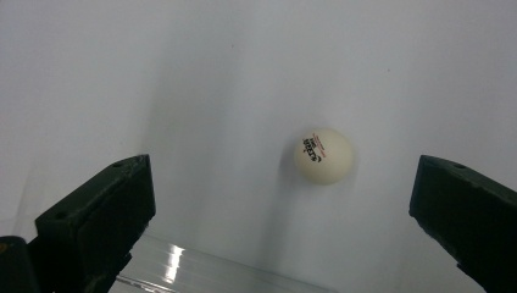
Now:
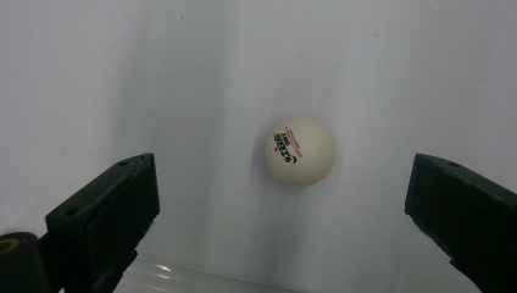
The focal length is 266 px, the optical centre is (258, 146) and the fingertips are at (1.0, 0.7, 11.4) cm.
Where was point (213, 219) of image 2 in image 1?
[235, 210]
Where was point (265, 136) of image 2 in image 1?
[294, 142]
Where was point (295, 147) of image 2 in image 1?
[320, 149]
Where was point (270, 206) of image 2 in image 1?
[290, 204]
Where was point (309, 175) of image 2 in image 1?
[329, 174]
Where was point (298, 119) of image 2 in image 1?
[323, 129]
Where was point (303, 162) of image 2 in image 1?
[325, 162]
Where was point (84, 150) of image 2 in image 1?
[125, 144]
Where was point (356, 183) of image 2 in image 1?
[368, 191]
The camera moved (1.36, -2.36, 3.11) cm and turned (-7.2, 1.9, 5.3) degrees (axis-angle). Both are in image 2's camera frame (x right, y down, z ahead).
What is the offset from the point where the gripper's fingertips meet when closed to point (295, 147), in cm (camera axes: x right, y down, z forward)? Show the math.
Match in image 1: (320, 149)
Lens distortion: small
Corrected for the turn = (320, 149) rotated by (7.2, -1.9, -5.3) degrees = (310, 110)
Shift in y = 110 - 147 = -37 px
Pixels from centre = 110 - 146 = -36 px
Depth = (focal length * move down - pixels from centre * move ahead) / shift = (266 * (-2.36) - (-36) * 3.11) / (-37) = (-627.76 - (-111.96)) / (-37) = -515.8 / (-37) = 13.9 cm
Right of the camera = (x - centre x) * depth / focal length = (295 - 258) * 13.9 / 266 = 1.9 cm
Down from the camera = (y - centre y) * depth / focal length = (147 - 146) * 13.9 / 266 = 0.1 cm
Offset = (right, down, depth) - fingertips = (1.9, 0.1, 13.9) - (1.0, 0.7, 11.4) = (0.9, -0.6, 2.5) cm
Between the fingers? no
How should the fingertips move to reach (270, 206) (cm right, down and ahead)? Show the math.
Match in image 1: (290, 204)
Lens distortion: small
Corrected for the turn = (290, 204) rotated by (7.2, -1.9, -5.3) degrees = (284, 167)
Shift in y = 167 - 206 = -39 px
Pixels from centre = 167 - 146 = 21 px
Depth = (focal length * move down - pixels from centre * move ahead) / shift = (266 * (-2.36) - 21 * 3.11) / (-39) = (-627.76 - 65.31) / (-39) = -693.07 / (-39) = 17.8 cm
Right of the camera = (x - centre x) * depth / focal length = (270 - 258) * 17.8 / 266 = 0.8 cm
Down from the camera = (y - centre y) * depth / focal length = (206 - 146) * 17.8 / 266 = 4.0 cm
Offset = (right, down, depth) - fingertips = (0.8, 4.0, 17.8) - (1.0, 0.7, 11.4) = (-0.2, 3.3, 6.4) cm
Between the fingers? no
